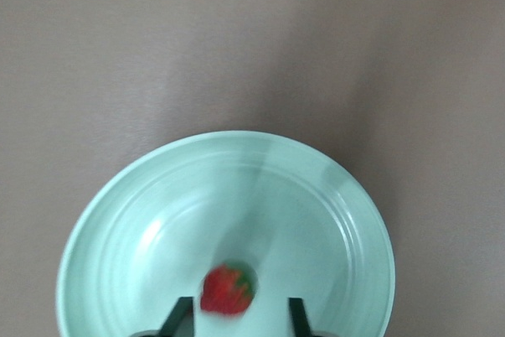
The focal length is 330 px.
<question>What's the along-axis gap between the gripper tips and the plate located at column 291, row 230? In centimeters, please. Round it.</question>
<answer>around 5 centimeters</answer>
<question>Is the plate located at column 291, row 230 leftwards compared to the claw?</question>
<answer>nope</answer>
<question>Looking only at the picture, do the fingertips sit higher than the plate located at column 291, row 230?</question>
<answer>nope</answer>
